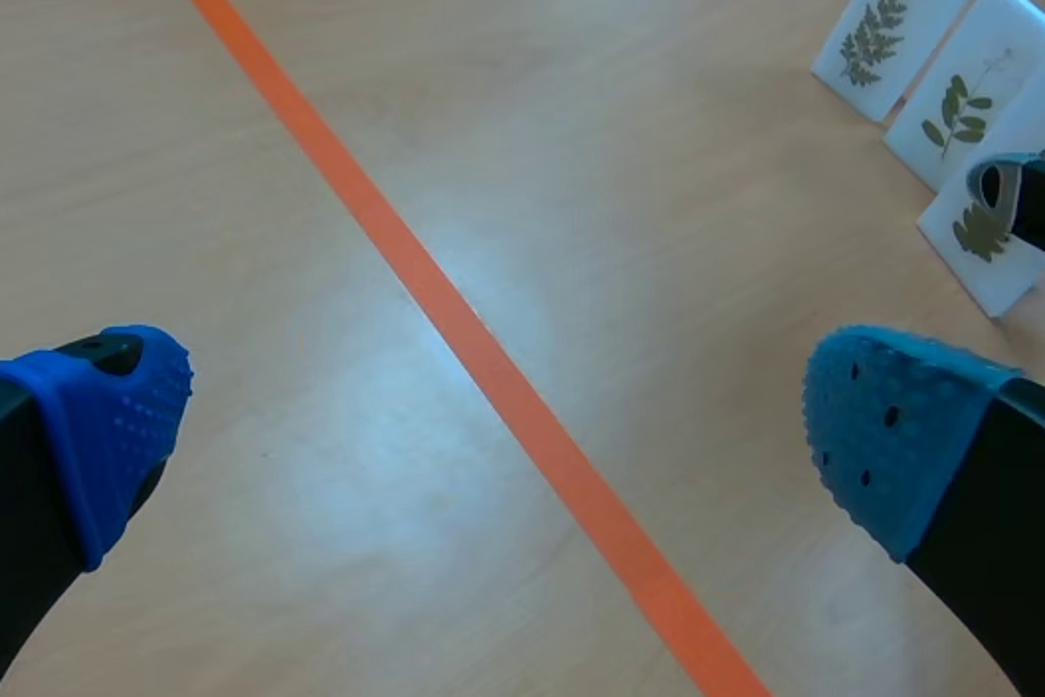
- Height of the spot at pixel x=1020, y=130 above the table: 6 cm
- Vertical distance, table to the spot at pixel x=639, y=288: 0 cm
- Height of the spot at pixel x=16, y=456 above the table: 21 cm
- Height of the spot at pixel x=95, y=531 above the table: 19 cm
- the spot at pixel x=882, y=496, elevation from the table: 19 cm
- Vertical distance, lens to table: 28 cm
